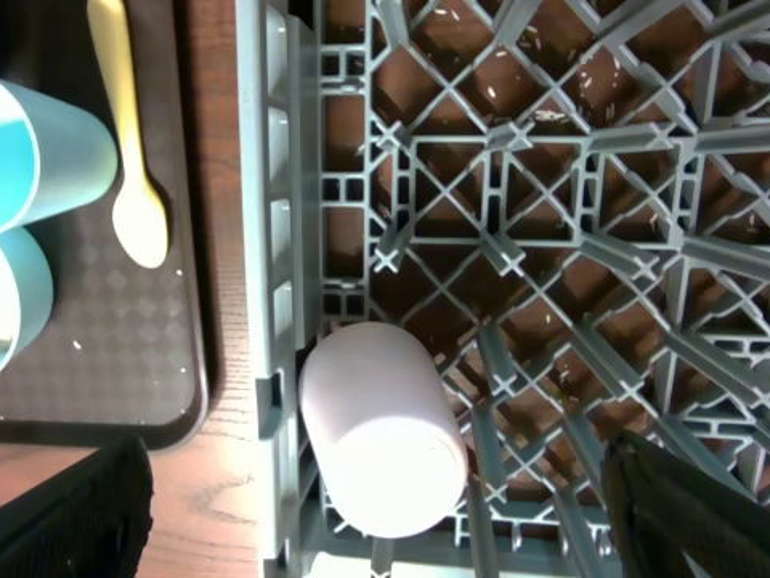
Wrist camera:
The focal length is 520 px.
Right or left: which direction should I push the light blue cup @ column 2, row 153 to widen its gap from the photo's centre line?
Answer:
Left
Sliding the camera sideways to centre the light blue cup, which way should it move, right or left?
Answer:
Left
